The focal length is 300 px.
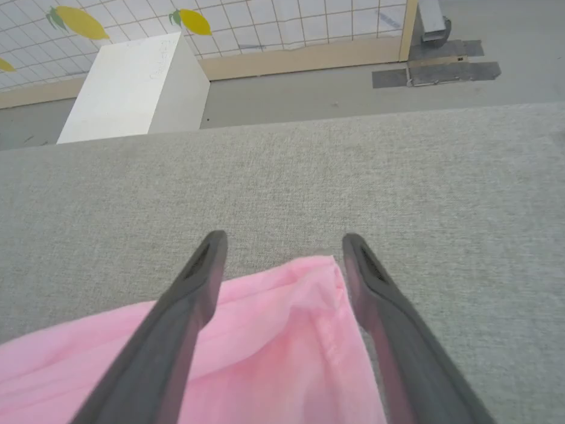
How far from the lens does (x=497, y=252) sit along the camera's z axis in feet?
0.475

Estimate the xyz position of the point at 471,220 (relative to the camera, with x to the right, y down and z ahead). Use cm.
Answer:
(9.7, 0.4, 15.4)

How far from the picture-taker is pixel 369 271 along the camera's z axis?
90 mm

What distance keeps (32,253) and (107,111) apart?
1.588 ft

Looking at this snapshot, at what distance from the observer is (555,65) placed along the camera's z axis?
0.569 meters

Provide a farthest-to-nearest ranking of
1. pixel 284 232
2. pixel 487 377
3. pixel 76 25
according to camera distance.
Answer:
pixel 76 25, pixel 284 232, pixel 487 377

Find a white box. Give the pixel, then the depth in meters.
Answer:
(136, 87), 0.593 meters

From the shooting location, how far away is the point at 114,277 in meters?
0.178

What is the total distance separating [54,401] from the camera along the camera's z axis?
137 mm

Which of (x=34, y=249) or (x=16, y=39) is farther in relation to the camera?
(x=16, y=39)

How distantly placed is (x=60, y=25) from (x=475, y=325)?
2.952 ft

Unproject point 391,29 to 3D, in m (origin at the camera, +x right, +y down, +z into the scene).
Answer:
(0.214, -0.359, 0.584)

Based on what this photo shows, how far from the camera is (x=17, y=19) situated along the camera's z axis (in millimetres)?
620

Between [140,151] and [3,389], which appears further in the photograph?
[140,151]

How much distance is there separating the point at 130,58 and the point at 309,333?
2.381ft

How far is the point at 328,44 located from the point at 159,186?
1.881 feet

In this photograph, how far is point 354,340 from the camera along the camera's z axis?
132 mm

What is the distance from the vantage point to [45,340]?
0.154 meters
